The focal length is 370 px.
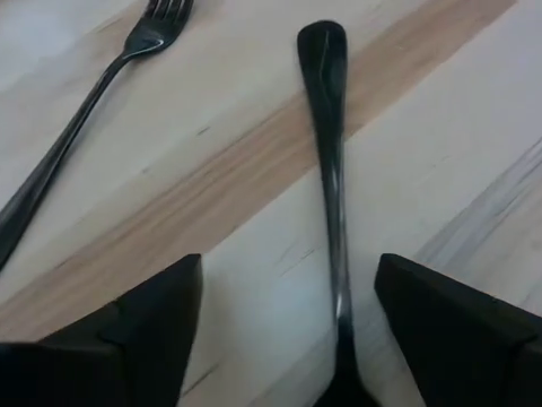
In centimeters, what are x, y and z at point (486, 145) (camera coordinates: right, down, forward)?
(6.2, -1.7, 10.7)

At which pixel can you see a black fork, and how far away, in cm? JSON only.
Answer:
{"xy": [329, 170], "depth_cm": 10.6}

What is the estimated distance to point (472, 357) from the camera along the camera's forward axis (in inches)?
2.69

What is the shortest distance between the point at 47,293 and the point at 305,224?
3.27 inches

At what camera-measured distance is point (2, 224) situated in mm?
123

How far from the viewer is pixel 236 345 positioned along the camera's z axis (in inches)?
3.91

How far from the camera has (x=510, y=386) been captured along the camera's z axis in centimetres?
6.0

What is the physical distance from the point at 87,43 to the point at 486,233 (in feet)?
0.541

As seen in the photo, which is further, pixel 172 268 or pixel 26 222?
pixel 26 222

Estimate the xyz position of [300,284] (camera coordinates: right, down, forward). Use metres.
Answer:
(0.008, 0.022, 0.099)

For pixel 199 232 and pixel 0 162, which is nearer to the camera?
pixel 199 232

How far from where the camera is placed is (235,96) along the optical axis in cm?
12.6

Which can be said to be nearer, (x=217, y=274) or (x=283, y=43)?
(x=217, y=274)

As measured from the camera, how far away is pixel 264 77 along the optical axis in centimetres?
12.7

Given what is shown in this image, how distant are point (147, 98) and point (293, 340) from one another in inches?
3.94

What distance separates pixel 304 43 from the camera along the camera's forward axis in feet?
0.412

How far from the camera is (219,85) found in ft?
0.427
